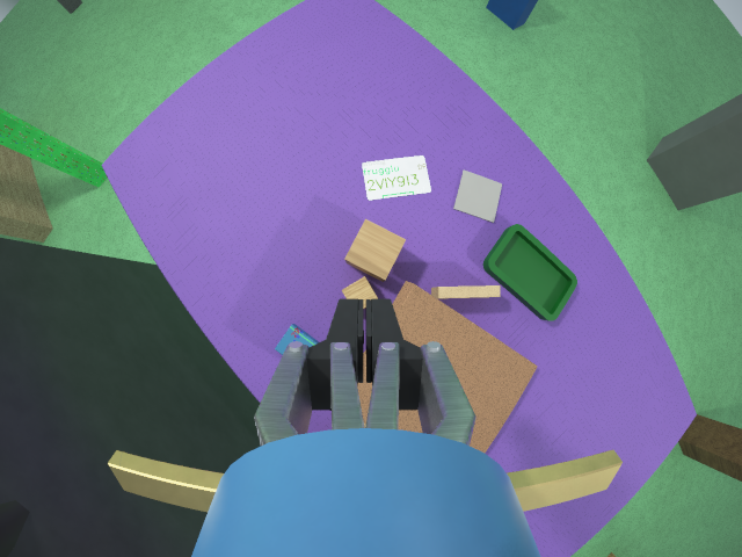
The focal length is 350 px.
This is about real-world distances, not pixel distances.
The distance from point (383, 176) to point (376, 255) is 12.4 centimetres.
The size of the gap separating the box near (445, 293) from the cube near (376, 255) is 5.8 centimetres.
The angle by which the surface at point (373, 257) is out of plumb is 90°.
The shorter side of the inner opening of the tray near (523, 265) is 5.9 centimetres.
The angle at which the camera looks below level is 87°.
